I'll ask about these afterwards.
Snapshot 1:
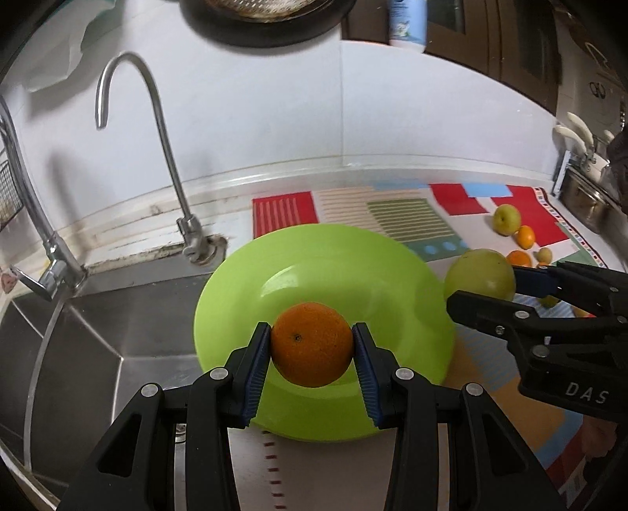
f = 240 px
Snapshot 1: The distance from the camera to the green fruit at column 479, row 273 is 11.2cm.
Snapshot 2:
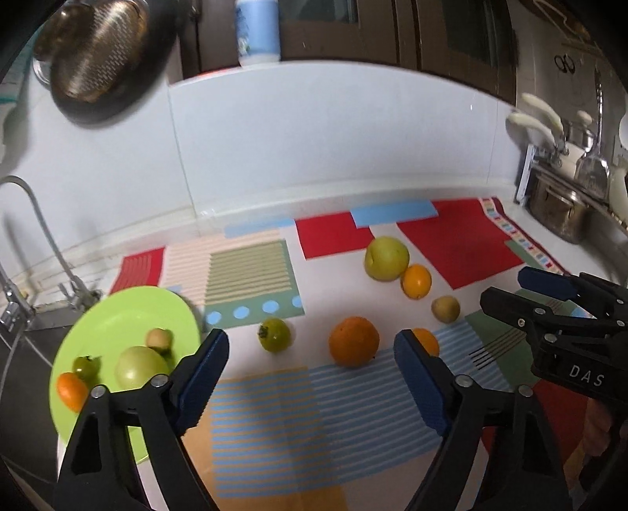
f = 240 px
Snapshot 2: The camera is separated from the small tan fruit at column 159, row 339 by 18.6cm.
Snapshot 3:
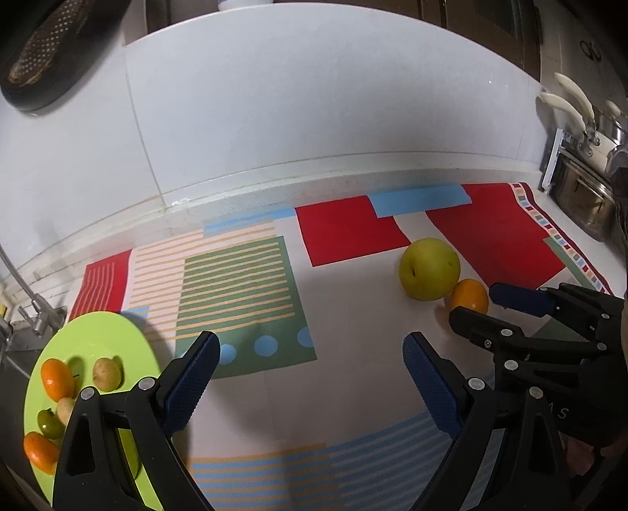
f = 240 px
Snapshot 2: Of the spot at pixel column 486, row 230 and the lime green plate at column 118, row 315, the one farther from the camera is the spot at pixel column 486, row 230.
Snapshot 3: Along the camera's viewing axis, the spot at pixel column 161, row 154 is 20.1cm out.
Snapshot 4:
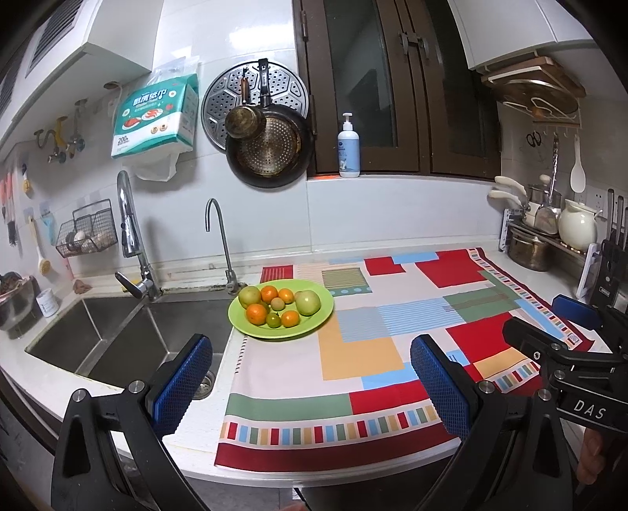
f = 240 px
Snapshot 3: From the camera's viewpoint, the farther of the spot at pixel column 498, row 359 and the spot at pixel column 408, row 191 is the spot at pixel column 408, row 191.
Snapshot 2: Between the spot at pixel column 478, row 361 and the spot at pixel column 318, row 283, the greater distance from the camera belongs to the spot at pixel column 318, row 283.
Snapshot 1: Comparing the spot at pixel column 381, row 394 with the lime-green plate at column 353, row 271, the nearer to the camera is the spot at pixel column 381, row 394.
